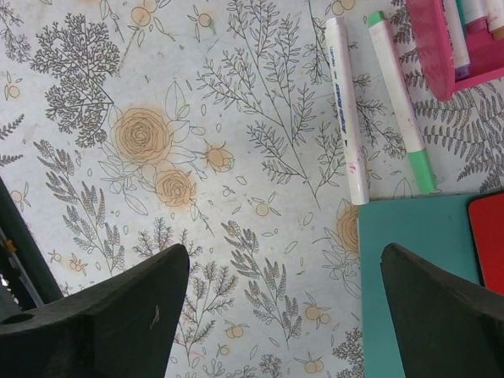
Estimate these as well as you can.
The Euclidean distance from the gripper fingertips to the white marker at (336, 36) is 0.152 m.
